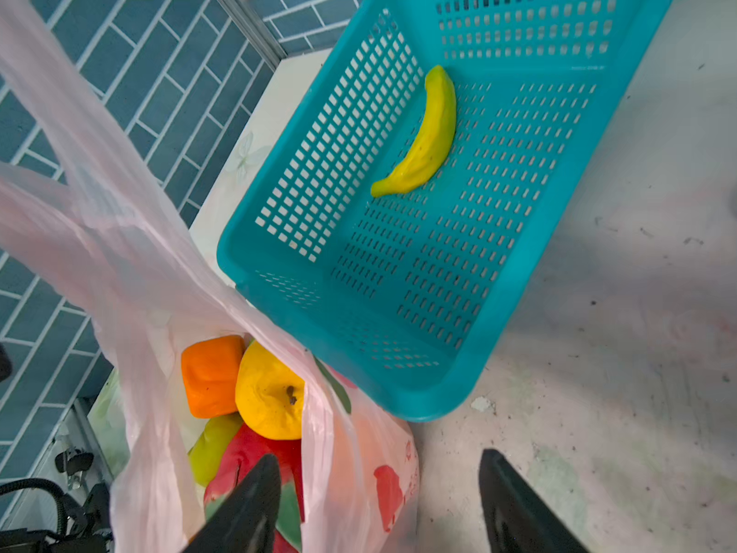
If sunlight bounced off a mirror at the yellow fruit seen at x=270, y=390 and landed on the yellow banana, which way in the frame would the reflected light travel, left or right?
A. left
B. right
B. right
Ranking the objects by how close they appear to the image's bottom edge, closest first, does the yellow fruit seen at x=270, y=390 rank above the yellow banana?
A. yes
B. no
A. yes
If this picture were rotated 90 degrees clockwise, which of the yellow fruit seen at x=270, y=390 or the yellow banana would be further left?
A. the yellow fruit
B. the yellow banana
A. the yellow fruit
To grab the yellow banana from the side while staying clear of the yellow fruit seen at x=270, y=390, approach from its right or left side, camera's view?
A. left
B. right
B. right
